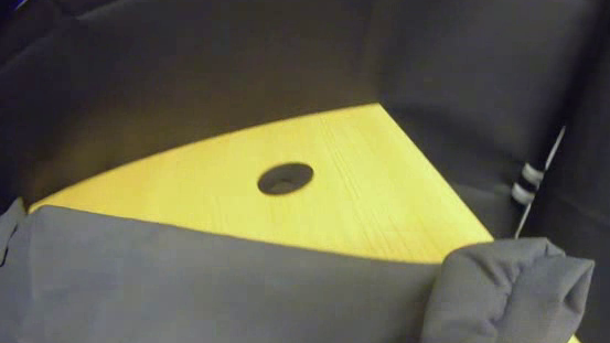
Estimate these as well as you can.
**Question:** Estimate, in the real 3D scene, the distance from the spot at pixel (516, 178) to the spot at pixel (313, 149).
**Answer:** Approx. 13.9 inches.

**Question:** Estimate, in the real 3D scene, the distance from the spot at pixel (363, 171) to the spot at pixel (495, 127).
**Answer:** Approx. 10.3 inches.

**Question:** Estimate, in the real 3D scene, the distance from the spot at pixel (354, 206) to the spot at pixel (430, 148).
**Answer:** Approx. 10.0 inches.

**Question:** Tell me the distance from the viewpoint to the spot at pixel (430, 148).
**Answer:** Approx. 20.3 inches.

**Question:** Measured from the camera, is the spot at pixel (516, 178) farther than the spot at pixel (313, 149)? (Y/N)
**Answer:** Y.

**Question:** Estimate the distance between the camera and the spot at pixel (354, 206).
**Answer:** Approx. 12.6 inches.

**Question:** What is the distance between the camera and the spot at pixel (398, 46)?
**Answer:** Approx. 16.7 inches.

